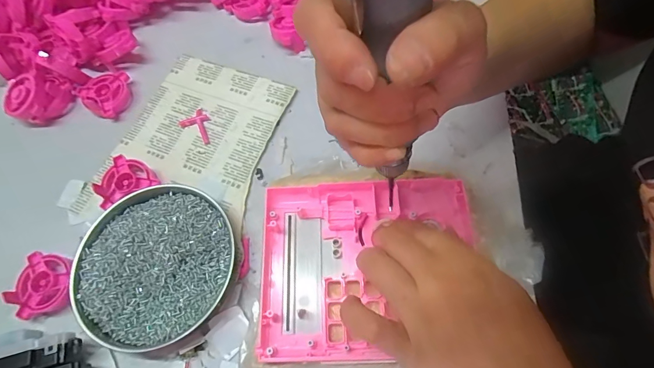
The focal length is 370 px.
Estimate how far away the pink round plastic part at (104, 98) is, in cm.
40.9
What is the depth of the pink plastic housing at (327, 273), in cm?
28.8
